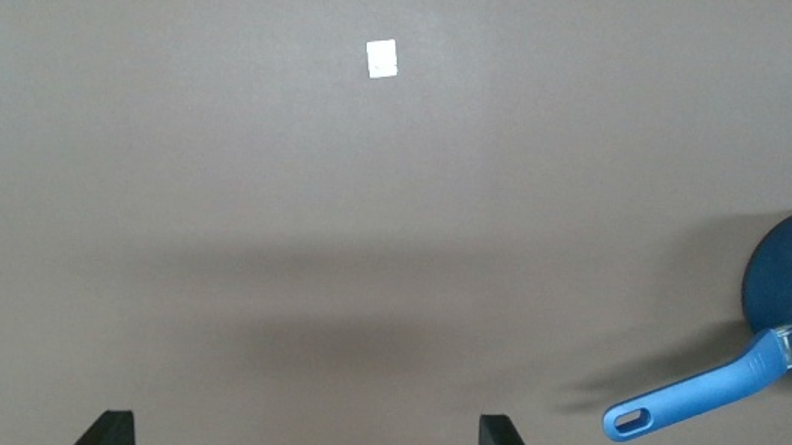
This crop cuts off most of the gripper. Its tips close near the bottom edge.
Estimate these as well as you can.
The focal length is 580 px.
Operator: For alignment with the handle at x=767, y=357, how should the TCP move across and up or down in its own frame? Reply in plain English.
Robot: You'd move 13.3 inches right and 3.2 inches down.
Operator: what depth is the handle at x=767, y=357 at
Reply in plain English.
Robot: 17.6 inches.
